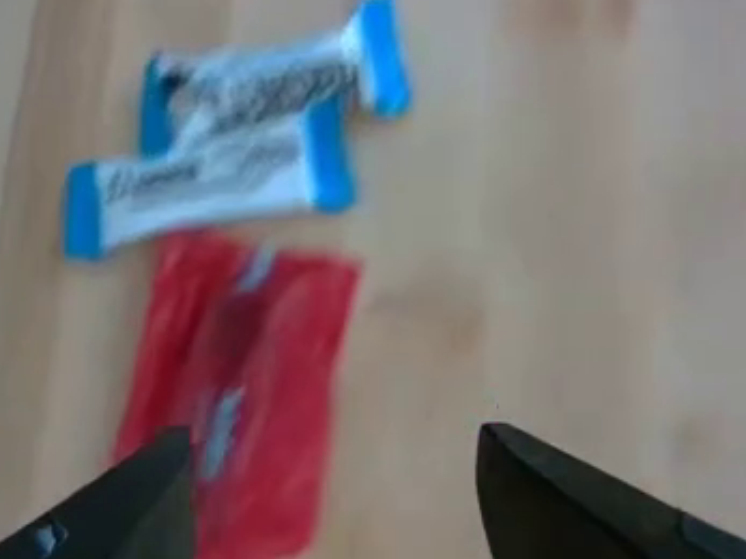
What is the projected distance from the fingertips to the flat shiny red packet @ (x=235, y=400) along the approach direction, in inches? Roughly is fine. 3
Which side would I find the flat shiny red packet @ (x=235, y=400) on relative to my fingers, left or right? left
